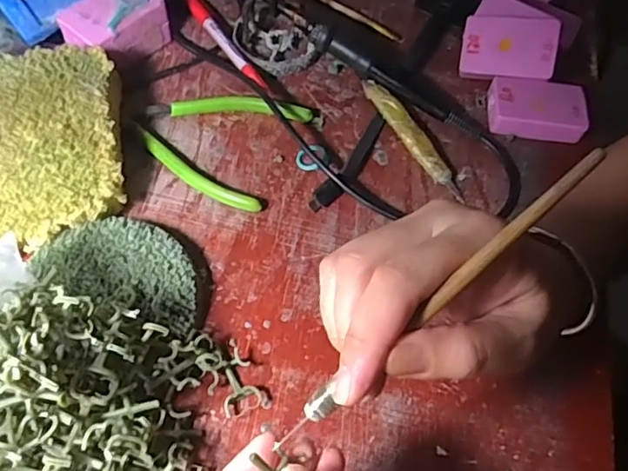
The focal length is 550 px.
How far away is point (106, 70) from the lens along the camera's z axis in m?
0.370

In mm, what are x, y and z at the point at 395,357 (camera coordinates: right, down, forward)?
(29, 43, 197)

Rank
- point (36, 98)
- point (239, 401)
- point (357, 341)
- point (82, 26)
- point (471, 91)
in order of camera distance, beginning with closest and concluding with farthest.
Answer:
point (357, 341) → point (239, 401) → point (36, 98) → point (82, 26) → point (471, 91)

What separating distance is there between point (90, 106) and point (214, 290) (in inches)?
5.48

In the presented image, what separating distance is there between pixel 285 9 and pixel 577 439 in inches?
13.68

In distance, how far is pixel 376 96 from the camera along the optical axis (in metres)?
0.419

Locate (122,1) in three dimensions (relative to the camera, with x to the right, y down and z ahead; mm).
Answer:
(-141, -173, 409)

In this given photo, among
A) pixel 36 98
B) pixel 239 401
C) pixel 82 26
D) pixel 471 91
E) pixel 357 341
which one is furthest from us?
pixel 471 91

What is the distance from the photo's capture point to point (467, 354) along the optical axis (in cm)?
19.9

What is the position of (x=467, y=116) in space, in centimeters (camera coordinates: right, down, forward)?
(11.8, -9.2, 42.6)

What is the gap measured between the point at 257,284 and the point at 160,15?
0.227 meters

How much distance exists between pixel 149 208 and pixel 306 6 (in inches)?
9.28

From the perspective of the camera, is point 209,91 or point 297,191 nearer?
point 297,191

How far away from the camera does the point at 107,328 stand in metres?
0.269

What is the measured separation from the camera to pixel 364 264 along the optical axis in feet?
0.697

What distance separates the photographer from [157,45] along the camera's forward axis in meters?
0.439

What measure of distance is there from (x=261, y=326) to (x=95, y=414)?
10.6cm

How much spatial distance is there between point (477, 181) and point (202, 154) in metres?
0.197

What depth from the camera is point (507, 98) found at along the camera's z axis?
417 mm

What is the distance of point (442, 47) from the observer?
0.471m

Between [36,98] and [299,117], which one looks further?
[299,117]

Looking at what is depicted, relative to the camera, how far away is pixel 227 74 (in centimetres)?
43.1

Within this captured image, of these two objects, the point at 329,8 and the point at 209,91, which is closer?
the point at 209,91
